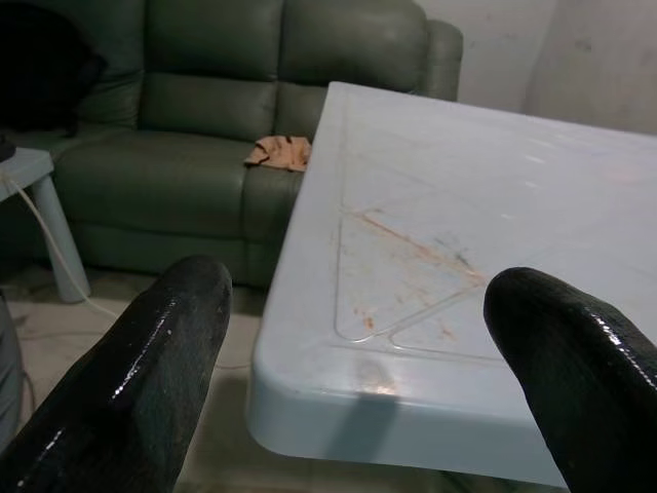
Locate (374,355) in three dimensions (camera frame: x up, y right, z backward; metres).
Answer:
(-0.051, 0.019, -0.195)

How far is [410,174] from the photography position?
1.412ft

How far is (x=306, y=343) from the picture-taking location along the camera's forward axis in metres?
0.195

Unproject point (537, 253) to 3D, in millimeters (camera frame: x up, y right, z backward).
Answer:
(-4, 153, -310)

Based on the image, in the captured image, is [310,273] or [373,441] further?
[310,273]

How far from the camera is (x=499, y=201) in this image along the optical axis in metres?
0.398

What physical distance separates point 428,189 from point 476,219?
0.209 ft

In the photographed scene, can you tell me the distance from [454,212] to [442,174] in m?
0.102

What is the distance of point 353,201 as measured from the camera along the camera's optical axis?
1.135ft

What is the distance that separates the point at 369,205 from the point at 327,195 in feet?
0.117

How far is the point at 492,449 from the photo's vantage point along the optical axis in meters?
0.181

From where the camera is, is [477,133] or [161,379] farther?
[477,133]

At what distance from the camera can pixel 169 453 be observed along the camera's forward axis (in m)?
0.070

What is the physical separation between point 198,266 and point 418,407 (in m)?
0.124

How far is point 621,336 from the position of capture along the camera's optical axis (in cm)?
6.8

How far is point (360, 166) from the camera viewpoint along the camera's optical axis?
42.7cm

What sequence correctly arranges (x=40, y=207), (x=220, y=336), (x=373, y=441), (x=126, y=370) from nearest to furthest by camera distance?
(x=126, y=370) < (x=220, y=336) < (x=373, y=441) < (x=40, y=207)
